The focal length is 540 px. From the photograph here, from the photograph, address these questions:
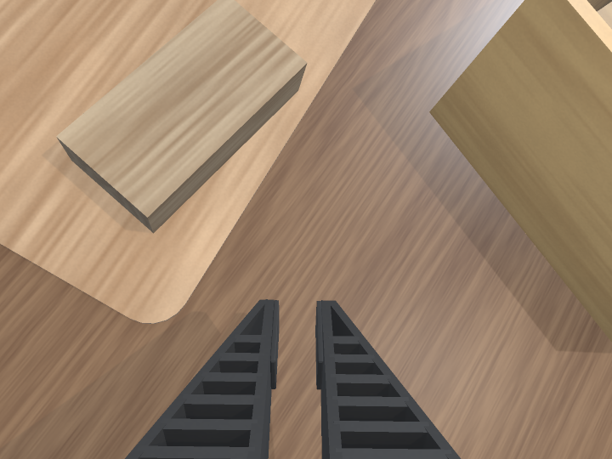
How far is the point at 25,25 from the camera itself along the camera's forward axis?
0.524 feet

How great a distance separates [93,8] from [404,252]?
121mm

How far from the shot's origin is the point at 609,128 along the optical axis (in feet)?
0.412

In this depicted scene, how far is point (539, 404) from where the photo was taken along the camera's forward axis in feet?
0.523

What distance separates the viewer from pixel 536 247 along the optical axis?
0.173 m

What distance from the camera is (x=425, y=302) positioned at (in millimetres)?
161

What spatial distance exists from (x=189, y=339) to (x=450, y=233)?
85 millimetres

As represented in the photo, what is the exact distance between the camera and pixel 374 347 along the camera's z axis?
0.155 m

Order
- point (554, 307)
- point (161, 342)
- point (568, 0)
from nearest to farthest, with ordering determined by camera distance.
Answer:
point (568, 0)
point (161, 342)
point (554, 307)

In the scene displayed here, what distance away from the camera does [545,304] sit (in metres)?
0.168

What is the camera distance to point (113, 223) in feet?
0.490

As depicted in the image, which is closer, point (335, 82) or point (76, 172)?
point (76, 172)

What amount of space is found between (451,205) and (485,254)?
1.9 centimetres

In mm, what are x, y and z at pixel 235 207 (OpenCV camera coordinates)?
(-20, -6, 157)

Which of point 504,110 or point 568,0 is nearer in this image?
point 568,0

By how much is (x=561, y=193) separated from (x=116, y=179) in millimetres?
120

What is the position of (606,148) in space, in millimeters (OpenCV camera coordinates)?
(72, -19, 129)
